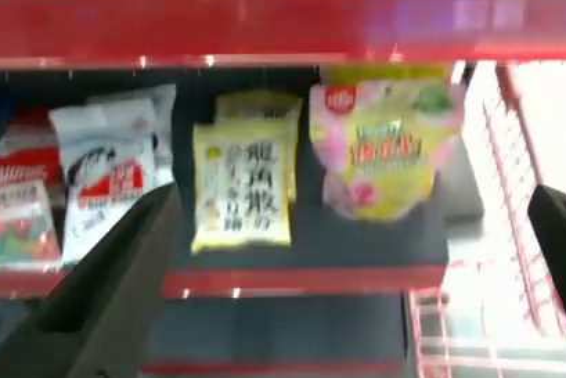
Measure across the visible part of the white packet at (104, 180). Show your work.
Physical size ~ 11.4 cm
Opposite edges: (68, 184), (154, 176)
Size in pixels = sqrt((154 - 68)**2 + (184 - 176)**2) = 86 px
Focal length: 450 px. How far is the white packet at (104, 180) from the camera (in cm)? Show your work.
Depth = focal length * physical size / size in pixels = 450 * 11.4 / 86 = 59.7 cm
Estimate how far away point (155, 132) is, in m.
0.635
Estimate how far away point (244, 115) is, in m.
0.663
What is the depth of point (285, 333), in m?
0.956
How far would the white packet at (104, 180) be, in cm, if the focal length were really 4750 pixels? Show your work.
Depth = focal length * physical size / size in pixels = 4750 * 11.4 / 86 = 629.7 cm
